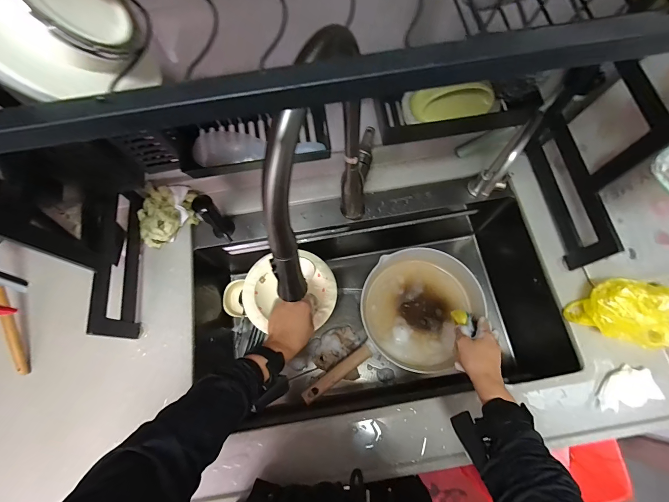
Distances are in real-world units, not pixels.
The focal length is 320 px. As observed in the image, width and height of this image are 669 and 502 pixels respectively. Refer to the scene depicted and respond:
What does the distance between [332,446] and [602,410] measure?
0.456 metres

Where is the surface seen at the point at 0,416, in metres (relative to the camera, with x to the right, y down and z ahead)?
(-0.611, 0.302, 0.582)

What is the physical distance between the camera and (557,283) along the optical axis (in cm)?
61.2

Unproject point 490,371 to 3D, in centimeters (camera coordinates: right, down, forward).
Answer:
(22.9, 17.7, 46.7)

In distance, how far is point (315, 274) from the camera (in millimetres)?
746

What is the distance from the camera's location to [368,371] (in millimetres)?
783

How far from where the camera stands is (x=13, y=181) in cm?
41.7

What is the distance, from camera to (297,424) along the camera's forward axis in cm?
55.9

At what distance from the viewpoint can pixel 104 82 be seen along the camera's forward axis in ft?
0.530

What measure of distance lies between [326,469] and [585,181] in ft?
2.152

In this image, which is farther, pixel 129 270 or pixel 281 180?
pixel 129 270

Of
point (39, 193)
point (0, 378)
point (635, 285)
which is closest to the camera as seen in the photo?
point (39, 193)

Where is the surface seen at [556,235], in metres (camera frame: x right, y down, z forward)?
(0.441, -0.031, 0.632)

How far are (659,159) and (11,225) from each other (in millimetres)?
783

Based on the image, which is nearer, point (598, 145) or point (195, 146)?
point (195, 146)

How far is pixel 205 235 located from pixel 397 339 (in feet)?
1.707

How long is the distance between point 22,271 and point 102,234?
261mm

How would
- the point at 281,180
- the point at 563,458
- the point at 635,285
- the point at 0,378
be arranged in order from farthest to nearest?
the point at 563,458 > the point at 0,378 > the point at 635,285 > the point at 281,180

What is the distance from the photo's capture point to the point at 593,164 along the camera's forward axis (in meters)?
0.564

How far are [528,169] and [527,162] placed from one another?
16 millimetres

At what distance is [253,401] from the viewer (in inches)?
17.98

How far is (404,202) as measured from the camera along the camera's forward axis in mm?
693

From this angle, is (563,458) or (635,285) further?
(563,458)
